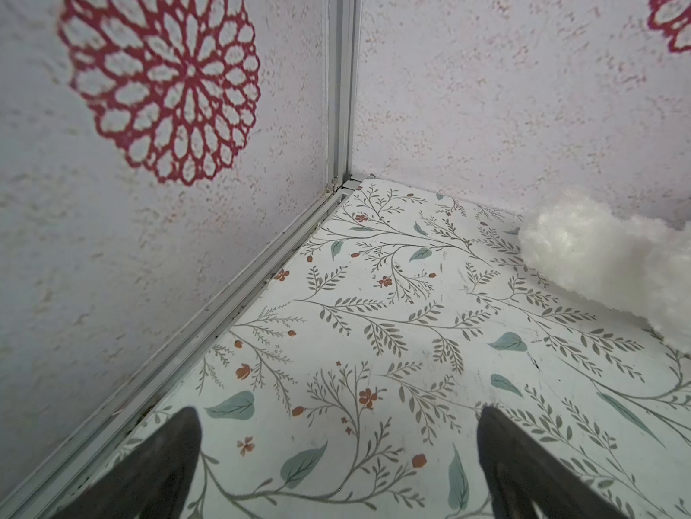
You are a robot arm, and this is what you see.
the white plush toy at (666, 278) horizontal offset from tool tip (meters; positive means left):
-0.18
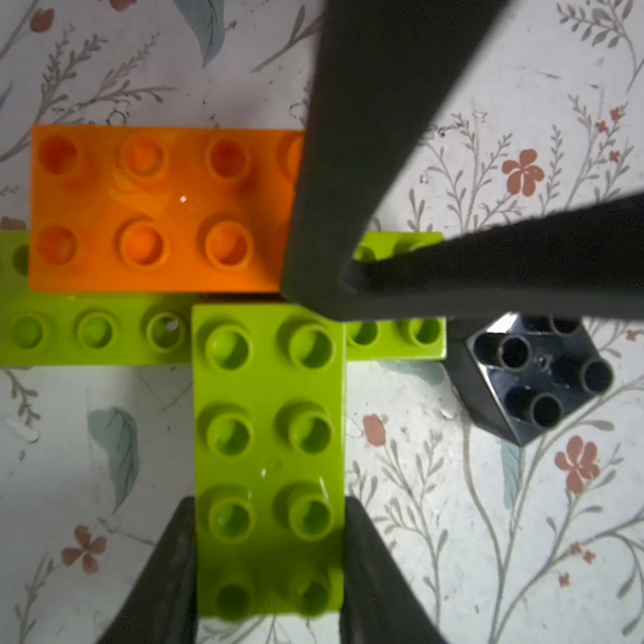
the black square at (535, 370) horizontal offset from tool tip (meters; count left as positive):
-0.07
